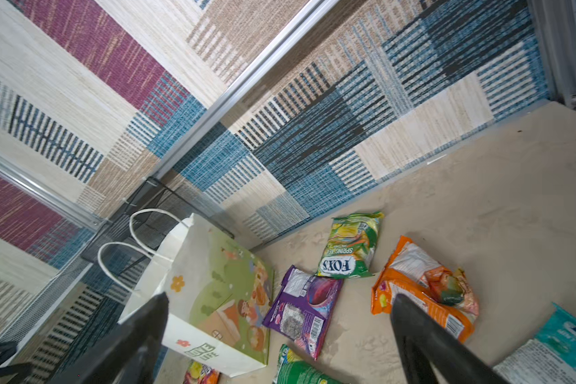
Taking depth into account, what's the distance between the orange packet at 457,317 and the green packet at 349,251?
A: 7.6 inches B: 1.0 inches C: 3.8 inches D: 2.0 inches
A: 7.6 inches
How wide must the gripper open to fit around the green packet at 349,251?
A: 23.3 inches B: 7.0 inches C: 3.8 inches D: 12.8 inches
C: 3.8 inches
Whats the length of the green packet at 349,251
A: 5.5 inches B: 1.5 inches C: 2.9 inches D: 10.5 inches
A: 5.5 inches
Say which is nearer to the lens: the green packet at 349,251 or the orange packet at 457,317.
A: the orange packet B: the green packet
A: the orange packet
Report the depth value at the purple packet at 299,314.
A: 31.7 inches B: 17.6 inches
B: 17.6 inches
